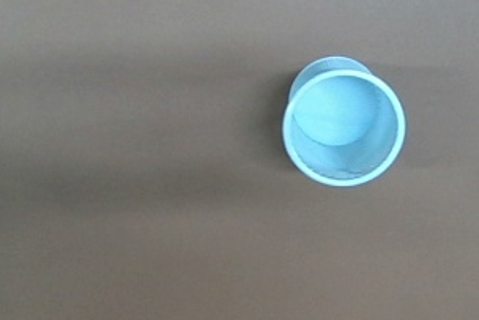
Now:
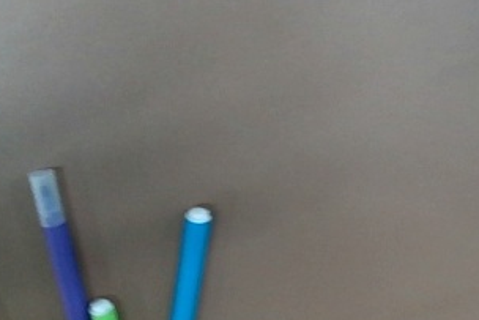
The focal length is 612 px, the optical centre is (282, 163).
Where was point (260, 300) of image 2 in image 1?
out of view
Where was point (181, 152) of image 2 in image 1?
out of view
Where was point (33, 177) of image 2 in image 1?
out of view
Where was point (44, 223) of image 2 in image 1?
out of view
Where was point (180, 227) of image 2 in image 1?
out of view
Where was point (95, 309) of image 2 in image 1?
out of view
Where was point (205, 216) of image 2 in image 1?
out of view
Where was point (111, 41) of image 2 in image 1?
out of view
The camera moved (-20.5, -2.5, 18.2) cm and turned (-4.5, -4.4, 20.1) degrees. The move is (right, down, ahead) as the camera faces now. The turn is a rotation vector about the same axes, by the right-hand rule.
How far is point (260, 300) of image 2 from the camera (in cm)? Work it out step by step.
In image 1: out of view, so can't triangulate
Depth: about 42.7 cm
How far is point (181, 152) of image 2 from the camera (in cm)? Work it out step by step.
In image 1: out of view, so can't triangulate
Depth: about 38.8 cm
